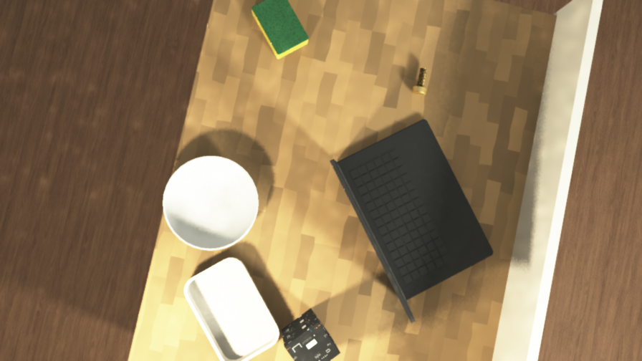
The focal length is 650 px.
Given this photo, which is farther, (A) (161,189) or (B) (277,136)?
(A) (161,189)

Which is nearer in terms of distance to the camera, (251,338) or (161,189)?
(251,338)

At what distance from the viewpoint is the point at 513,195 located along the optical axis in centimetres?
141.1

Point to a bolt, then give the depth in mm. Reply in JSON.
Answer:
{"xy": [420, 83], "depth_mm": 1388}

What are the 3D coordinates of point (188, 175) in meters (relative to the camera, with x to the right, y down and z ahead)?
(-0.273, -0.010, 1.333)

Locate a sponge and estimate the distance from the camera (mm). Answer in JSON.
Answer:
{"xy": [279, 26], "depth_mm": 1353}

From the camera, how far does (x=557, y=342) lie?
230.9cm

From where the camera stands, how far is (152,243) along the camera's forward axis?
2.214 meters

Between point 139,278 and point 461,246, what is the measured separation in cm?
124.4

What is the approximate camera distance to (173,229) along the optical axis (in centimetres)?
130.1

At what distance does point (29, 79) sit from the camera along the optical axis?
221.6 cm

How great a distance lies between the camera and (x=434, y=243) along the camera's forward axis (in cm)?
137.7

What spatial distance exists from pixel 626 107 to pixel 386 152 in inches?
56.14

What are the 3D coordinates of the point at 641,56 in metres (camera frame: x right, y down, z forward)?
(1.189, -0.458, 2.409)

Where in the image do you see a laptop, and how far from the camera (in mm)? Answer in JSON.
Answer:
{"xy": [413, 210], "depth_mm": 1377}

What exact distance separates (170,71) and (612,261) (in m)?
1.715

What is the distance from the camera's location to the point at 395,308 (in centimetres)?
137.2

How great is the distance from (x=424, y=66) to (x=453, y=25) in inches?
4.49

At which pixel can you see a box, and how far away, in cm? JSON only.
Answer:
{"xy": [309, 339], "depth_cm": 116.1}

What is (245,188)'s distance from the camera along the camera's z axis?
1.341 meters
